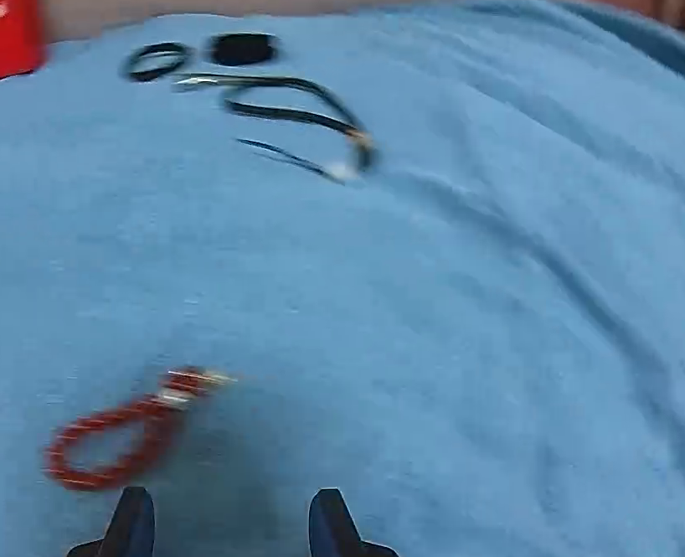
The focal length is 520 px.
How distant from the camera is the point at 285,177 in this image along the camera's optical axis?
0.27m

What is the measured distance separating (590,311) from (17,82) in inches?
18.21

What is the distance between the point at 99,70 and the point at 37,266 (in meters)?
0.22

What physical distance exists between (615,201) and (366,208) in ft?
0.48

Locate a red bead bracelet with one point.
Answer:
[117, 439]

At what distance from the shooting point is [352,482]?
0.558ft

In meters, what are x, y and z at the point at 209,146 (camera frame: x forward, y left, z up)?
(0.285, 0.073, 0.078)

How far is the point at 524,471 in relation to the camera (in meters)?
0.17

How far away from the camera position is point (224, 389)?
0.19 metres

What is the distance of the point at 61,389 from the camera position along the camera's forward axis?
0.19 meters

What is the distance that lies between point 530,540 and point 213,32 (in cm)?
43.2

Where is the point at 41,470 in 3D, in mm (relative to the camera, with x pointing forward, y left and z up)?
(165, 116, -73)

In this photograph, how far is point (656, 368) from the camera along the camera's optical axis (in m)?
0.19

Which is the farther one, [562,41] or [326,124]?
[562,41]

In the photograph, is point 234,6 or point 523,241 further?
point 234,6

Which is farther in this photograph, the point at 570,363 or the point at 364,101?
the point at 364,101

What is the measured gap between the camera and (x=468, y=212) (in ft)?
0.81

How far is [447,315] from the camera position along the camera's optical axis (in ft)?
0.70
